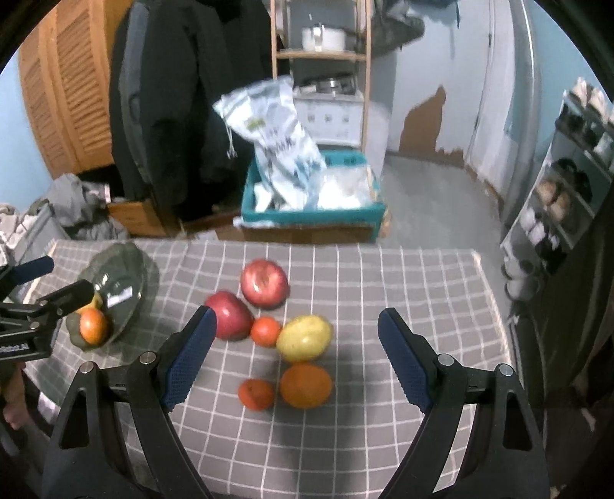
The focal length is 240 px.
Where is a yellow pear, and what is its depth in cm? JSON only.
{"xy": [304, 338], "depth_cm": 27.8}
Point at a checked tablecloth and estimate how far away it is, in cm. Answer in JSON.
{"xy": [403, 291], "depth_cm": 37.0}
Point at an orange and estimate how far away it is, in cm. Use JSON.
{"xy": [305, 385], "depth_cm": 24.0}
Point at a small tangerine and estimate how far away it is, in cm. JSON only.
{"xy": [265, 331], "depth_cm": 30.2}
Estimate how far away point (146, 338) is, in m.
0.302
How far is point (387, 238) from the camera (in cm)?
97.3
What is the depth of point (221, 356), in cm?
30.9
